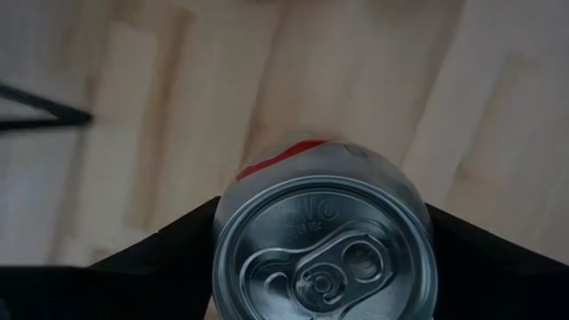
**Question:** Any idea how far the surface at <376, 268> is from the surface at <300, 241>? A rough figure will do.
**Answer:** The Euclidean distance from the surface at <376, 268> to the surface at <300, 241> measures 1in.

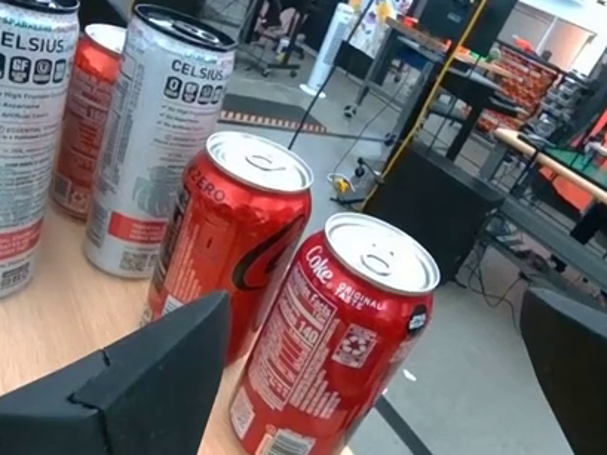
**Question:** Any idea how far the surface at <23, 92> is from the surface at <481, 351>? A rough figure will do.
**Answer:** The Euclidean distance from the surface at <23, 92> to the surface at <481, 351> measures 90in.

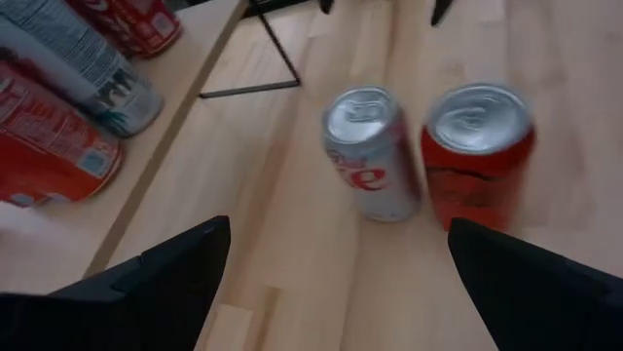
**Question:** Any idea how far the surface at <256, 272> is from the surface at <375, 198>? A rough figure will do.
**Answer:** The Euclidean distance from the surface at <256, 272> to the surface at <375, 198> measures 6in.

